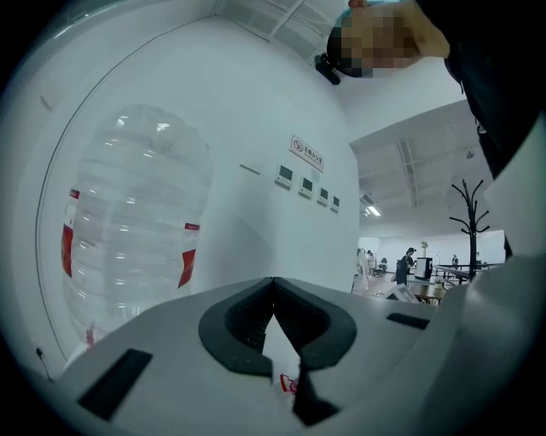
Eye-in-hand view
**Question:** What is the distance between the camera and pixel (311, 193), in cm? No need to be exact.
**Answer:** 61 centimeters

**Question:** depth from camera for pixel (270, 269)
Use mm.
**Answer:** 456 millimeters

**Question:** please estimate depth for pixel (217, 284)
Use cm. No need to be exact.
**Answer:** 35 centimeters

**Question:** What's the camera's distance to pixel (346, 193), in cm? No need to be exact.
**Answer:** 82 centimeters

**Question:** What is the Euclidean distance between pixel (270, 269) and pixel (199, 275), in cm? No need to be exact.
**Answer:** 25 centimeters

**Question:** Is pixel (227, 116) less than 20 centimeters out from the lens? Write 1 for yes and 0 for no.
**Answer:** 0

